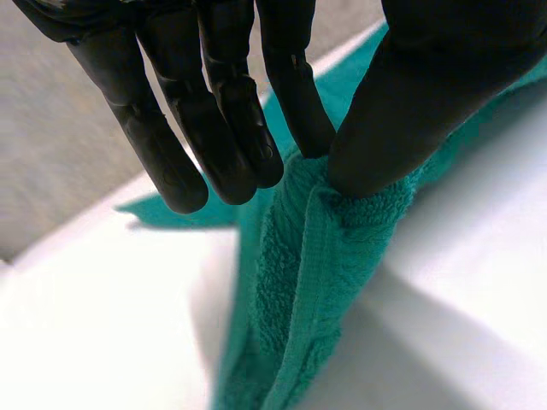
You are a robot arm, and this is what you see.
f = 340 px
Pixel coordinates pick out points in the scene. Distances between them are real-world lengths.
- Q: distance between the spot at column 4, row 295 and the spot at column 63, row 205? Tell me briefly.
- Roughly 18.6cm.
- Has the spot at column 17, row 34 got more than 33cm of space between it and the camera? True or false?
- True
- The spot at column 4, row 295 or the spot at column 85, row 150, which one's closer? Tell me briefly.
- The spot at column 4, row 295 is nearer.
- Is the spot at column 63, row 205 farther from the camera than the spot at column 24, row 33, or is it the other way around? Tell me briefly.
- I'd go with the spot at column 63, row 205.
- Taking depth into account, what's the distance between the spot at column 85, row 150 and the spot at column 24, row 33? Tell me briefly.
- Around 18.1cm.
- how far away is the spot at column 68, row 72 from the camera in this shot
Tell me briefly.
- Roughly 52.0cm from the viewpoint.
